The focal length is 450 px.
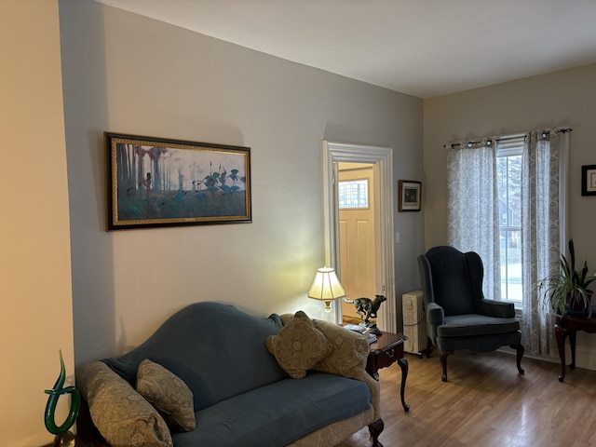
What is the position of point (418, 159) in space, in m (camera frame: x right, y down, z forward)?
(1.33, -0.71, 4.95)

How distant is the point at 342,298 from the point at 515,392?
160 centimetres

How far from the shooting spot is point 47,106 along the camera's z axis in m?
2.09

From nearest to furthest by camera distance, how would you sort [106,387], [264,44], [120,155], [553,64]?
1. [106,387]
2. [120,155]
3. [264,44]
4. [553,64]

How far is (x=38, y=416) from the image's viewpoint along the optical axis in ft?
6.81

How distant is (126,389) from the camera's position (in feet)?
6.81

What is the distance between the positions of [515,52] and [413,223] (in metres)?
1.96

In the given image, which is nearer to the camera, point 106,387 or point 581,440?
point 106,387

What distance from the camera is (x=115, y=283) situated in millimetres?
2596

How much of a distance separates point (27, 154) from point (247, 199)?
1480mm

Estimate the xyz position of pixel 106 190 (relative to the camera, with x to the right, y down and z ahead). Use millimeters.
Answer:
(-1087, -188, 2539)

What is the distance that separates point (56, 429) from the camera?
6.40 feet

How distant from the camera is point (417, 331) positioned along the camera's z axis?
4.43m

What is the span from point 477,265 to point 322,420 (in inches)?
102

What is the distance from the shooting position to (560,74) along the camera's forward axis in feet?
13.3

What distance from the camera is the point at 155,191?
275 cm

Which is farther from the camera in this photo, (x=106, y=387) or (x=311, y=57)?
(x=311, y=57)

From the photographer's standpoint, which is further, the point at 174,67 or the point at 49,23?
the point at 174,67

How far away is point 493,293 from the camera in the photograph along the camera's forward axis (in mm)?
4477

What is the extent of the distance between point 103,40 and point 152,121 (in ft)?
1.66

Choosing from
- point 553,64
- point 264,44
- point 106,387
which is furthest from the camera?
point 553,64

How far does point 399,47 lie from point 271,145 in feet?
3.91

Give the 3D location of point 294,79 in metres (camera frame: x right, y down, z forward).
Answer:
(-0.03, -1.15, 3.58)
